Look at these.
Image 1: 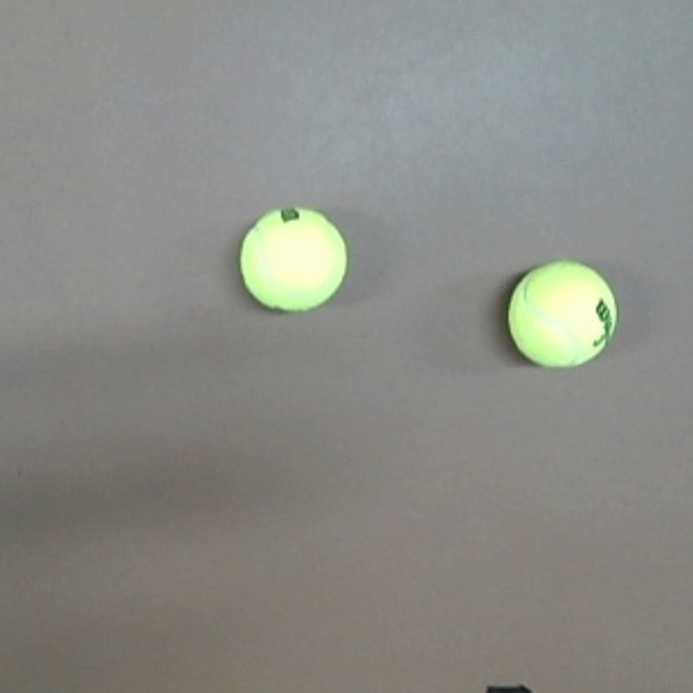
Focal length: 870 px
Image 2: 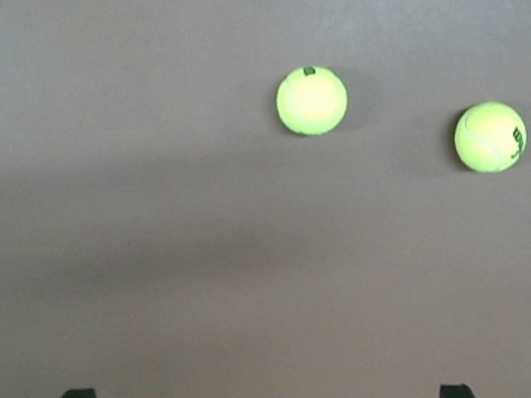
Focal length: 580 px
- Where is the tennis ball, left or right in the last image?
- right
